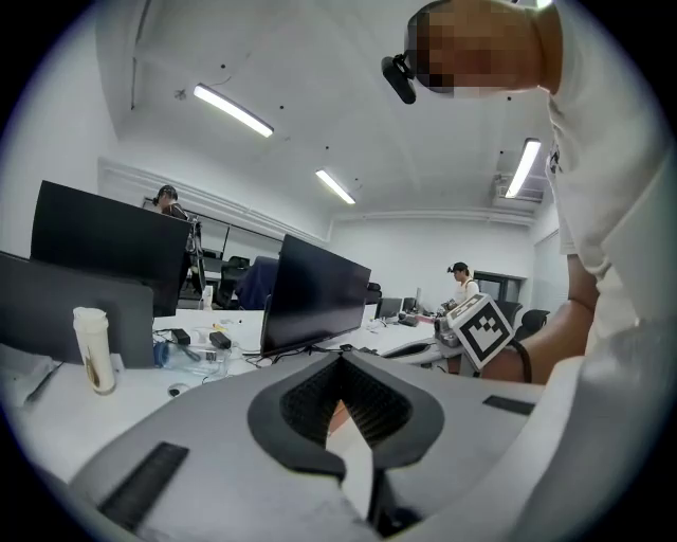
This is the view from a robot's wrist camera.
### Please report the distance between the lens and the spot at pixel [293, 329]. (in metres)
0.503 metres.

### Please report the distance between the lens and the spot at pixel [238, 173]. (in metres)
2.797 metres.

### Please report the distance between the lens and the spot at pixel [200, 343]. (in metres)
0.462 metres.

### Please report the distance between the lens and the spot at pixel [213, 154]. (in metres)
2.275 metres.

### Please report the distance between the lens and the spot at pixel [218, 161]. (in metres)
2.407 metres.

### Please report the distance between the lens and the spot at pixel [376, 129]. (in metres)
2.067 metres.

